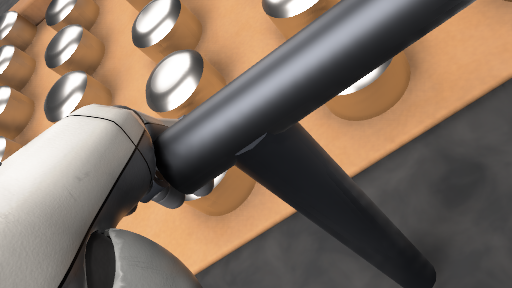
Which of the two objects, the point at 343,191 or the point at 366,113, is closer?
the point at 343,191

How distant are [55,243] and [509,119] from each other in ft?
1.19

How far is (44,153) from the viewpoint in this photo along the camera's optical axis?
103 millimetres

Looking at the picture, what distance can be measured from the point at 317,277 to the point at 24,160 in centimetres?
31.4

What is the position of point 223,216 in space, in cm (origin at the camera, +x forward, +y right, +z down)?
(44.5, -3.3, 7.4)

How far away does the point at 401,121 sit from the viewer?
0.39 m

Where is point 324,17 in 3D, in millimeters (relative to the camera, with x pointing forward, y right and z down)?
(132, 21, -39)

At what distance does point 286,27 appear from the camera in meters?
0.47

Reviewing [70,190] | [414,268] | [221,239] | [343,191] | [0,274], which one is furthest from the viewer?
[221,239]

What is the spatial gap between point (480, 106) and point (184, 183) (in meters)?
0.31

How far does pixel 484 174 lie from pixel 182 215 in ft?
0.98

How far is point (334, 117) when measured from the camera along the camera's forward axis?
42.7 cm

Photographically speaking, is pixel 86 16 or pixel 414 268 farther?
pixel 86 16

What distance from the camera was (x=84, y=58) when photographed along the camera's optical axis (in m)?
0.70

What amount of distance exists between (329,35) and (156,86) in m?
0.40

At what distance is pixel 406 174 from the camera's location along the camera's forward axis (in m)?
0.37

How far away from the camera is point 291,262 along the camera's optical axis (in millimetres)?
393

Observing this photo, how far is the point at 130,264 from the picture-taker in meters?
0.09

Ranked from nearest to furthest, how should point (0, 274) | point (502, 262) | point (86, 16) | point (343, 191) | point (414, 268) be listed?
1. point (0, 274)
2. point (343, 191)
3. point (414, 268)
4. point (502, 262)
5. point (86, 16)

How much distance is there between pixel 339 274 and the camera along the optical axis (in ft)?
1.20

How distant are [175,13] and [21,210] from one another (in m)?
0.52

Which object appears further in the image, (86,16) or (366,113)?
(86,16)

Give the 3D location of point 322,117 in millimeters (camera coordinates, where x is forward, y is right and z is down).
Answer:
(434, 67, -27)
